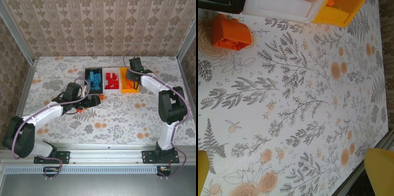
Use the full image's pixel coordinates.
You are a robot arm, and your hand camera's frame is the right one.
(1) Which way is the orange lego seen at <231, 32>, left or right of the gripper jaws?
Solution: left
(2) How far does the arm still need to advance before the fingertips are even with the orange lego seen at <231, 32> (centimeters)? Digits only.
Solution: 10.2
